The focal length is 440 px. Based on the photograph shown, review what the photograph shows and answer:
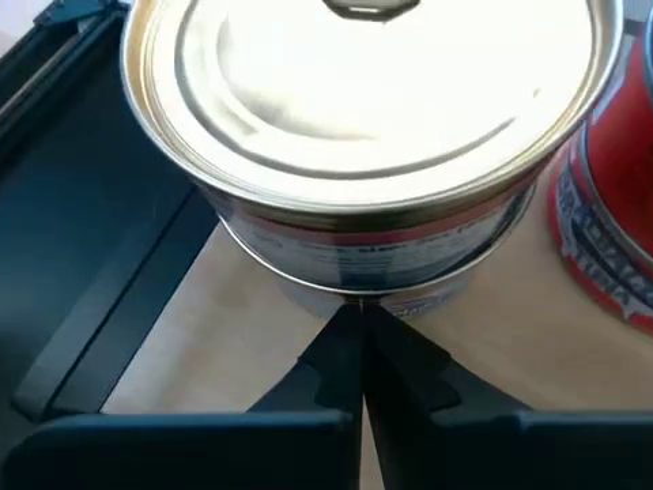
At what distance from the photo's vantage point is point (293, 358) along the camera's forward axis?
0.137 metres

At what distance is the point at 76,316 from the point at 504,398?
0.343 m

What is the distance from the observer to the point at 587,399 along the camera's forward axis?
0.414 ft

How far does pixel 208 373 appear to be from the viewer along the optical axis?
0.455 ft

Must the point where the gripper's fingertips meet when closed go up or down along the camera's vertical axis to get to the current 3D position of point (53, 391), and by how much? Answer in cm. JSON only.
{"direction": "down", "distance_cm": 8.4}

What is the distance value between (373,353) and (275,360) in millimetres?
61

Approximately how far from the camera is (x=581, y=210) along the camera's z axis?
12.0 centimetres

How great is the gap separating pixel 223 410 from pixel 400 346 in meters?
0.077

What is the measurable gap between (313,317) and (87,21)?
44.0 centimetres

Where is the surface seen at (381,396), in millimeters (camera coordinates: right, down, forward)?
(10, 28, 82)

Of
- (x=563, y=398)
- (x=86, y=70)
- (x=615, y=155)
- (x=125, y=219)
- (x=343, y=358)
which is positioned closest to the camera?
(x=343, y=358)

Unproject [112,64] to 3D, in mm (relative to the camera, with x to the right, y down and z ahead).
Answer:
(-213, -179, 433)

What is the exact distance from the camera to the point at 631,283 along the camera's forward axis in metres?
0.114

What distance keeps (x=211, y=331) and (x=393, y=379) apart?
0.085 metres

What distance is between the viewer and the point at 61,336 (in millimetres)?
323

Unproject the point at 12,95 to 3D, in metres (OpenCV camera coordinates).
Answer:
(-0.304, -0.144, 0.419)

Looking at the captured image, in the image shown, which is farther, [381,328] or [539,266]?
[539,266]

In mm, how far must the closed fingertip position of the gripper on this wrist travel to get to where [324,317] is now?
32

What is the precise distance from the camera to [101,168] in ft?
1.275

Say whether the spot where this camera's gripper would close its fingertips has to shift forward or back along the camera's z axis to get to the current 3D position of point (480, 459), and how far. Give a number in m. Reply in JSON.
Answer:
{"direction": "back", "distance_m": 0.065}

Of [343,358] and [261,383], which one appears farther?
[261,383]

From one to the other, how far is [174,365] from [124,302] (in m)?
0.216

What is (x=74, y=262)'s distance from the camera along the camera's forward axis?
0.350m

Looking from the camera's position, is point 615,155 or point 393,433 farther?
point 615,155

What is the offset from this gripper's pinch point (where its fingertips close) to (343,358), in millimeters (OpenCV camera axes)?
(-7, 0, -35)

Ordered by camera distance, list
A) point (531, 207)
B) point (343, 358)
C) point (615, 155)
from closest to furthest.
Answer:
point (343, 358) < point (615, 155) < point (531, 207)

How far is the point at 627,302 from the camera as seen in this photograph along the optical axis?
0.395 feet
